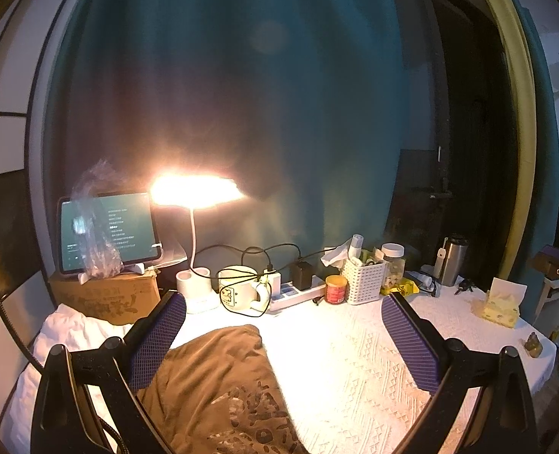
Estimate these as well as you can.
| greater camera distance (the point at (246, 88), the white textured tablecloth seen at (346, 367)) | The point at (246, 88) |
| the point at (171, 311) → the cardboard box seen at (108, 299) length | 437mm |
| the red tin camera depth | 563mm |
